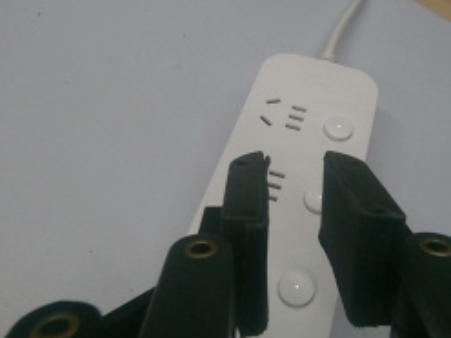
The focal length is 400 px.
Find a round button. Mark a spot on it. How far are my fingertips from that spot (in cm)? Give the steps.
Where the fingertips would meet: at (281, 190), depth ≈ 11.2 cm
Round button: at (295, 284), depth ≈ 15.2 cm
Ahead = object depth − fingertip depth = 15.2 − 11.2 = 4.0 cm
Right of the fingertips ≈ 0.9 cm
Down from the fingertips ≈ 3.9 cm
Straight-line distance = √(ahead² + right² + down²) = √(4.0² + 0.9² + 3.9²) = 5.7 cm
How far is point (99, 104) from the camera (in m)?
0.240
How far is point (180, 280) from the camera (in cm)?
6.4
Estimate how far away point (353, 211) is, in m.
0.078
